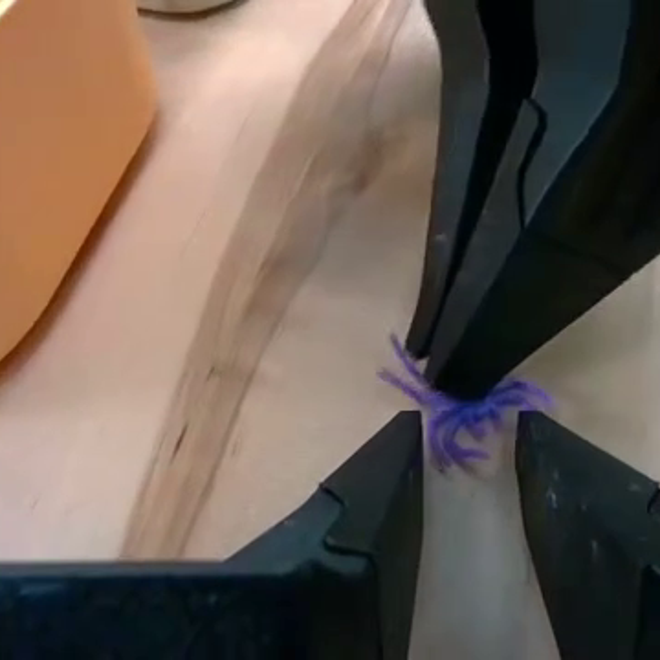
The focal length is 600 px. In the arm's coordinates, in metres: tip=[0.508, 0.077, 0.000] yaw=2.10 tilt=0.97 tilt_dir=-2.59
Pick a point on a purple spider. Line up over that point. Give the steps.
Purple spider: pixel (455, 407)
Spot straight below the gripper: (472, 445)
Error right in the image ≈ -0.002 m
Error up in the image ≈ 0.008 m
Image right, in the arm's axes = (cos(yaw), sin(yaw)) = (cos(2.10), sin(2.10)) = (-0.505, 0.863)
Image up, in the arm's axes = (-sin(yaw), cos(yaw)) = (-0.863, -0.505)
Move = error right × image right + error up × image up = -0.002 × (-0.505, 0.863) + 0.008 × (-0.863, -0.505) = (-0.006, -0.006) m
New position = tip + move = (0.508, 0.077) + (-0.006, -0.006) = (0.502, 0.071) m
Distance to move = √((-0.006)² + (-0.006)²) = 0.008 m
Lined up before the move (within 0.02 m)? 0.008 < 0.02, so yes
